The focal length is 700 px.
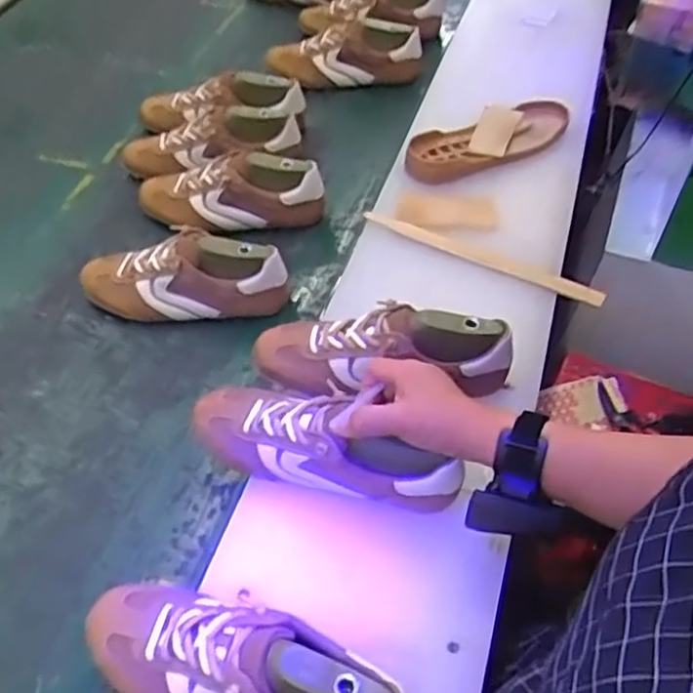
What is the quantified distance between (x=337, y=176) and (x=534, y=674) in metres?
0.737

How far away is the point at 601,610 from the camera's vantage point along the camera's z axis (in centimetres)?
30.6

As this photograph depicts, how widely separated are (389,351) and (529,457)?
0.632 feet

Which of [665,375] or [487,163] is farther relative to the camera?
[665,375]

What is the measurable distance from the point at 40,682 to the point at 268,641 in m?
0.250

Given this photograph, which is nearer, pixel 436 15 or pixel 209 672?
pixel 209 672

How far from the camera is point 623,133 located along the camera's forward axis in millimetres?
1390

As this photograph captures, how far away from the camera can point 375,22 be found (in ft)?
3.866

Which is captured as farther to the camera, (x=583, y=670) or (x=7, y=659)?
(x=7, y=659)

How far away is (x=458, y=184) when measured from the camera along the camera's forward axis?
93.5 cm

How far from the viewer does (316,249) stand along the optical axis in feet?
3.131

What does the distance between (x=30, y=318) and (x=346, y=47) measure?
26.74 inches

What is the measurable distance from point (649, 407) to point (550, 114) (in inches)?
17.86

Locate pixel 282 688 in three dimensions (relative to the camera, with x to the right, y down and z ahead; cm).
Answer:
(-4.3, 23.2, 47.6)

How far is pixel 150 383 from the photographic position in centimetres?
81.0

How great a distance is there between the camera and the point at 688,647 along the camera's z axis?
0.836 ft

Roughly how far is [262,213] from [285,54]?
0.375 meters

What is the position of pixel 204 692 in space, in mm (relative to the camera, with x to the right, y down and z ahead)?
(-100, 244, 496)

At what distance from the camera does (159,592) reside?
54.8 centimetres

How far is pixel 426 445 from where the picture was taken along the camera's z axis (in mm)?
569

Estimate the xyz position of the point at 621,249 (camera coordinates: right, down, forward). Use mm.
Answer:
(395, -140, 1010)

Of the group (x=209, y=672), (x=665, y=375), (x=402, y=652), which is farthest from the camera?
(x=665, y=375)

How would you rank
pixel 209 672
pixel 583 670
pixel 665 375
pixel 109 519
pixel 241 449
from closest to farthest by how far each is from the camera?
pixel 583 670 → pixel 209 672 → pixel 241 449 → pixel 109 519 → pixel 665 375
